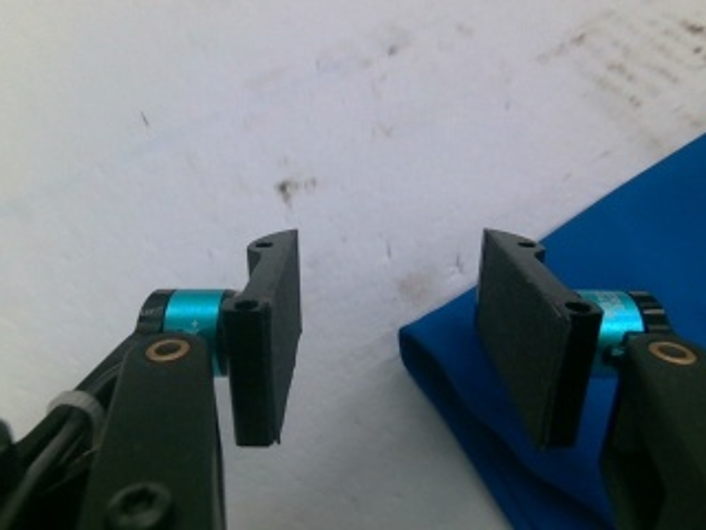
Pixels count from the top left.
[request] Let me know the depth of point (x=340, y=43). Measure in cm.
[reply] 18.7 centimetres
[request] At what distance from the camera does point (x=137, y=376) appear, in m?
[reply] 0.065 metres
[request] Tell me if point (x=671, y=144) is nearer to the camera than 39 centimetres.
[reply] Yes
